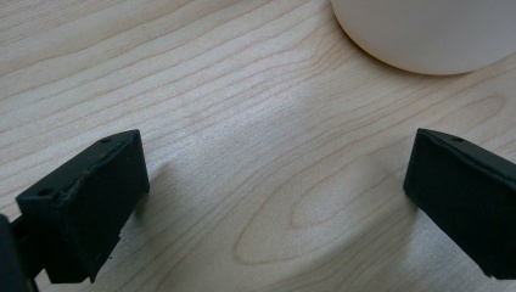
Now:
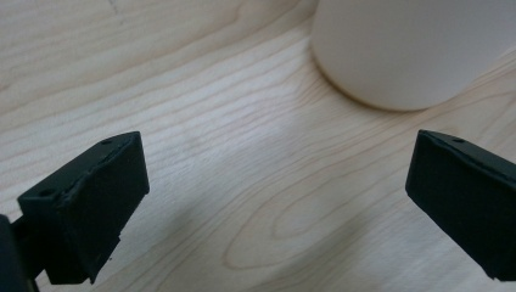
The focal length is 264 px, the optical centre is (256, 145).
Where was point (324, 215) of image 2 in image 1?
[351, 200]
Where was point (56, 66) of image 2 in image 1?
[34, 33]
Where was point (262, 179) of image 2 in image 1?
[276, 158]
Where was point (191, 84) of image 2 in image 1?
[190, 50]
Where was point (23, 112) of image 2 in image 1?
out of view
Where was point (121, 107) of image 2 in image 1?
[109, 79]
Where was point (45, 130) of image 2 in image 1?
[23, 107]
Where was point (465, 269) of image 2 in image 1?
out of view
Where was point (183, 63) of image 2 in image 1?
[180, 27]
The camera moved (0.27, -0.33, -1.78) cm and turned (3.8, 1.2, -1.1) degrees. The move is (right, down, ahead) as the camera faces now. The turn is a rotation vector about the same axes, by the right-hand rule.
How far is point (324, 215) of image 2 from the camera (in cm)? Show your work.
In image 1: (351, 200)
Lens distortion: small
Corrected for the turn = (351, 200) rotated by (-3.8, -1.2, 1.1) degrees = (345, 220)
Disparity in x = 345 - 324 = 21 px
Pixels from centre = 345 - 256 = 89 px
Depth = (focal length * move right - pixels from centre * move ahead) / disparity = (264 * 0.27 - 89 * (-1.78)) / 21 = (71.28 - (-158.42)) / 21 = 229.7 / 21 = 10.9 cm
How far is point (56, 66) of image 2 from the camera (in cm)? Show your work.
In image 1: (34, 33)
Lens distortion: small
Corrected for the turn = (34, 33) rotated by (-3.8, -1.2, 1.1) degrees = (32, 47)
Disparity in x = 32 - 56 = -24 px
Pixels from centre = 32 - 256 = -224 px
Depth = (focal length * move right - pixels from centre * move ahead) / disparity = (264 * 0.27 - (-224) * (-1.78)) / (-24) = (71.28 - 398.72) / (-24) = -327.44 / (-24) = 13.6 cm
